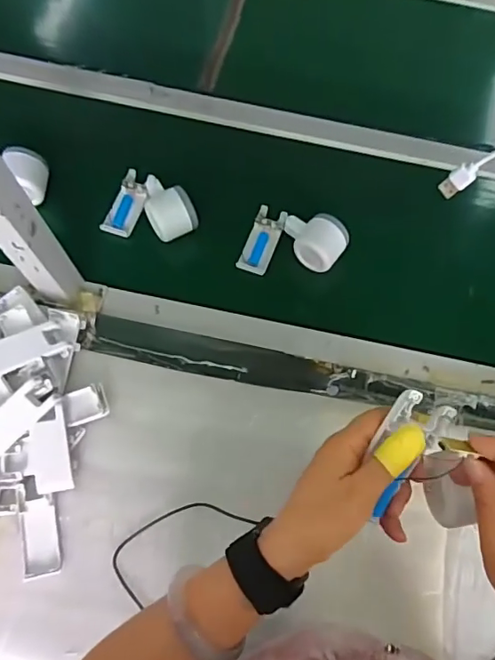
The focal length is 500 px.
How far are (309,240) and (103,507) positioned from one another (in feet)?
1.369

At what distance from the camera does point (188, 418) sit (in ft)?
1.979

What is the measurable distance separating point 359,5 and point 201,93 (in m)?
0.372

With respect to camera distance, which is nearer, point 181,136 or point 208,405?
point 208,405

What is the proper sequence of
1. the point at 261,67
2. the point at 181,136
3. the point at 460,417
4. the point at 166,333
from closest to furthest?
the point at 460,417 → the point at 166,333 → the point at 181,136 → the point at 261,67

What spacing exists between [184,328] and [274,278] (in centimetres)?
13.9

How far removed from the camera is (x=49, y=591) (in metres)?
0.520

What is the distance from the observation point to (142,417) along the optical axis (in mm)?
607

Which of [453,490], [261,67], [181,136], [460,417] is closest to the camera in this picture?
[453,490]

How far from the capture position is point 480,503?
299 millimetres

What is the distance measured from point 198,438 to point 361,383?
0.704ft

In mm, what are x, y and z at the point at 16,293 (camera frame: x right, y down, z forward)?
(-272, -37, 627)

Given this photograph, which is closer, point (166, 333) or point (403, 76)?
point (166, 333)

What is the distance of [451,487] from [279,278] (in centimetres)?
41.2

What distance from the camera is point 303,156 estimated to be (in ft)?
2.777

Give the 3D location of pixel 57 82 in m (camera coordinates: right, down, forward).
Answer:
(-0.266, -0.342, 0.787)

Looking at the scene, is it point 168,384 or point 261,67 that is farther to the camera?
point 261,67

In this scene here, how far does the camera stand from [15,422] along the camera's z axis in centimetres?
56.0

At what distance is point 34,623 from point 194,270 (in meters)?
0.456

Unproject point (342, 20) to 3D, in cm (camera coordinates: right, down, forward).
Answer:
(17.8, -55.4, 99.2)

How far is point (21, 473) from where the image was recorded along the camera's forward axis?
55.8 centimetres

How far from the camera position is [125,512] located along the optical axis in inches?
22.11

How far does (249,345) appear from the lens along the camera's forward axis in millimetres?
647
